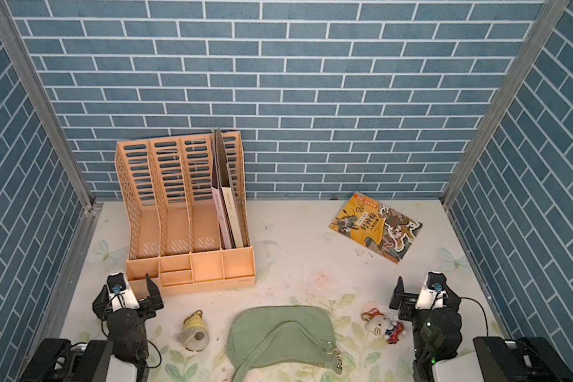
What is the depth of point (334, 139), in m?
1.089
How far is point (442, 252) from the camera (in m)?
1.112
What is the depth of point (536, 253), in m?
0.889
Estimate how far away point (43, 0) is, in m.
0.817
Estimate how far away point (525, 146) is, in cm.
92.4
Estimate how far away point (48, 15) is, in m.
0.836
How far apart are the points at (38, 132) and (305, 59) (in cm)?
71.8
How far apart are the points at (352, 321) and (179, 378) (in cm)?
44.7
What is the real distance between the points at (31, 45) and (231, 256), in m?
0.690
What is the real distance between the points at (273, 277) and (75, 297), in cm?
53.4
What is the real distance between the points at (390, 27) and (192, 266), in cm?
73.7
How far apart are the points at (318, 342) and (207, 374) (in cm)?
27.0
